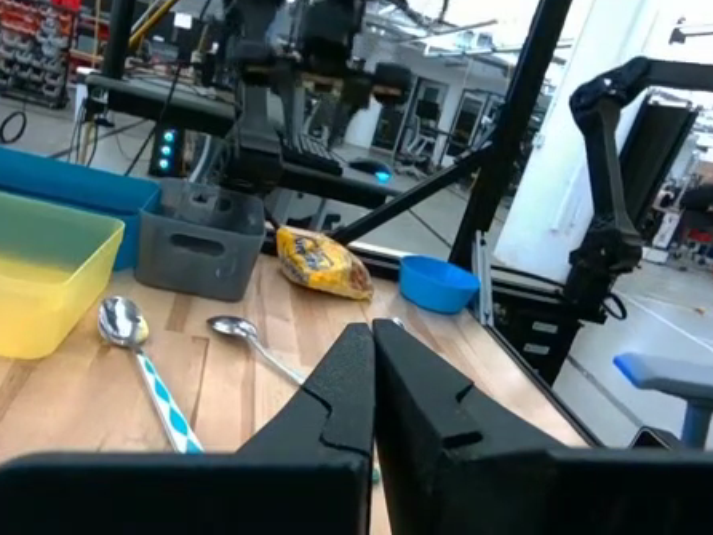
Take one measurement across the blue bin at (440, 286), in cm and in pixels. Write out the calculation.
Real size ≈ 10.4 cm
Edges: (401, 276), (475, 295)
Size in the image = sqrt((475 - 401)^2 + (295 - 276)^2) = 76 px
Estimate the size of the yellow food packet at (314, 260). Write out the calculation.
Real size ≈ 12.2 cm
Edges: (278, 252), (368, 274)
Size in the image = sqrt((368 - 278)^2 + (274 - 252)^2) = 93 px
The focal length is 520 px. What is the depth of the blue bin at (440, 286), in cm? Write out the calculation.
Distance from the camera = focal length * real size / size in the image = 520 * 10.4 / 76 = 71.2 cm
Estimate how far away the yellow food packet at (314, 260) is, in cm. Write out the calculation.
Distance from the camera = focal length * real size / size in the image = 520 * 12.2 / 93 = 68.2 cm
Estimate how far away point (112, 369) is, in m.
0.403
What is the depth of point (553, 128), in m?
3.420
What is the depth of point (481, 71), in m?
3.891
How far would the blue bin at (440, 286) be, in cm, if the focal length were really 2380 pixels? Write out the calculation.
Distance from the camera = focal length * real size / size in the image = 2380 * 10.4 / 76 = 325.7 cm
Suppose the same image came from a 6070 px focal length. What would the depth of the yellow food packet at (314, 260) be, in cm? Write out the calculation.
Distance from the camera = focal length * real size / size in the image = 6070 * 12.2 / 93 = 796.3 cm
